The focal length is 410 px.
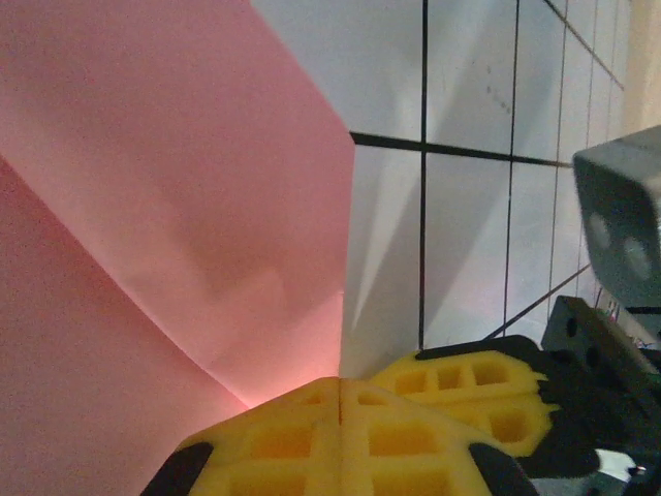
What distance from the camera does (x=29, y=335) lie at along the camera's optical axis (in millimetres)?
70

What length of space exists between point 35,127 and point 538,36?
28.0 centimetres

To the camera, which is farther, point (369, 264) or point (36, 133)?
point (369, 264)

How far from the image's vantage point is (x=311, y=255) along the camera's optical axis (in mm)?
119

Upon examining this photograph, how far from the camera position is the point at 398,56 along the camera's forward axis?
0.468 ft

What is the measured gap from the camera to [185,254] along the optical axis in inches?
3.53

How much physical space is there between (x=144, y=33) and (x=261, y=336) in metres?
0.074

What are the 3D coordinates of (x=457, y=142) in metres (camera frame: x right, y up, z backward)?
(0.057, 0.048, -0.181)

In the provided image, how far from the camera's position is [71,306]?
0.243 feet

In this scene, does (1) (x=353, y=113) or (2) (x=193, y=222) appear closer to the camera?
(2) (x=193, y=222)

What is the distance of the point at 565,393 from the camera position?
0.359ft

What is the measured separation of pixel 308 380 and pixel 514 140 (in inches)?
7.49

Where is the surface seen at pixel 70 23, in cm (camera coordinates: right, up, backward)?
(-4.5, 3.9, -7.0)

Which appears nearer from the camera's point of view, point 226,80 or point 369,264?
point 226,80

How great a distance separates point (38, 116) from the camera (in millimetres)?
68

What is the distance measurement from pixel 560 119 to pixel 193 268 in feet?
1.020

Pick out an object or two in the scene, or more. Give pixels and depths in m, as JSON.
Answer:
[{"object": "pink sheet", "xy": [155, 207], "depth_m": 0.084}]

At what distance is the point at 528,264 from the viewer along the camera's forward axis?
0.273 metres
